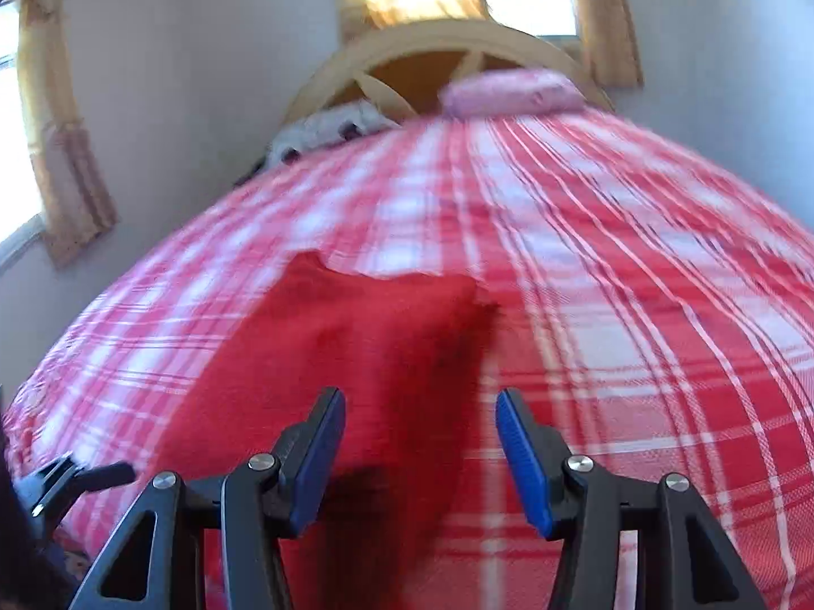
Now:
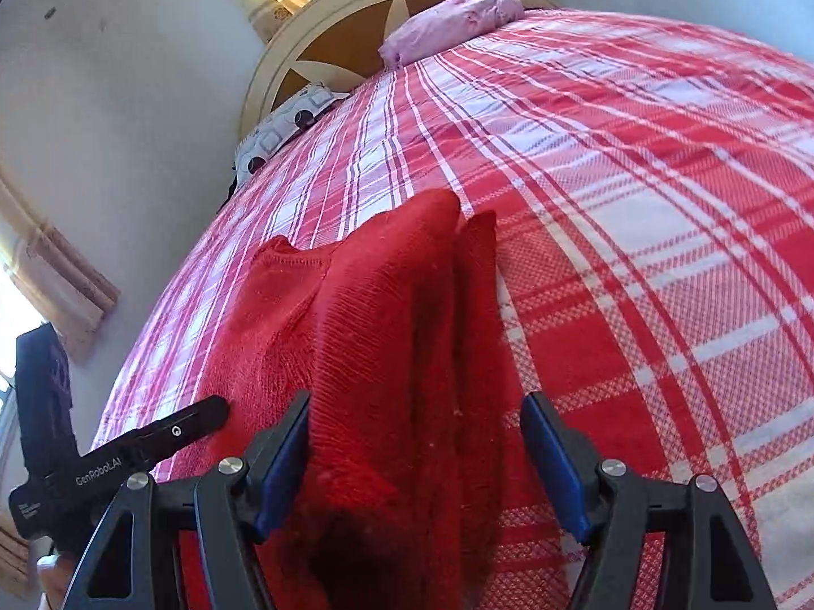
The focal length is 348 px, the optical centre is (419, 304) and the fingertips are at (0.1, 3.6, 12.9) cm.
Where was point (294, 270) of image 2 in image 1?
[324, 287]
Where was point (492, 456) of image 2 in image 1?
[454, 477]
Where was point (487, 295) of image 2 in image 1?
[474, 364]
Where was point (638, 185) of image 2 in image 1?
[614, 318]
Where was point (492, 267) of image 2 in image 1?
[483, 344]
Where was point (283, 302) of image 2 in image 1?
[308, 311]
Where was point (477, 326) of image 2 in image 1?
[463, 383]
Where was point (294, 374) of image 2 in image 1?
[312, 376]
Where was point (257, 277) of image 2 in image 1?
[289, 280]
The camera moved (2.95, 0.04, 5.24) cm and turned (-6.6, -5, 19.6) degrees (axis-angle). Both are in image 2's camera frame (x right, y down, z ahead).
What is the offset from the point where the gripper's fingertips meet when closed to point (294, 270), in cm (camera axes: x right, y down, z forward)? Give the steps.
In image 1: (324, 287)
Lens distortion: too large to triangulate
Depth ≈ 23.9 cm
Right of the camera ≈ -9.1 cm
Down from the camera ≈ -2.5 cm
Offset = (right, down, depth) - fingertips = (-9.1, -2.5, 23.9) - (0.1, 3.6, 12.9) = (-9.2, -6.1, 11.0) cm
If I closed now, would that point be between the fingertips? no
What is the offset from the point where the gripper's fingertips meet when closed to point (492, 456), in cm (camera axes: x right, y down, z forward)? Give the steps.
In image 1: (454, 477)
Lens distortion: too large to triangulate
Depth ≈ 11.5 cm
Right of the camera ≈ 2.7 cm
Down from the camera ≈ 5.5 cm
Offset = (right, down, depth) - fingertips = (2.7, 5.5, 11.5) - (0.1, 3.6, 12.9) = (2.6, 1.9, -1.4) cm
If I closed now, would that point be between the fingertips? maybe
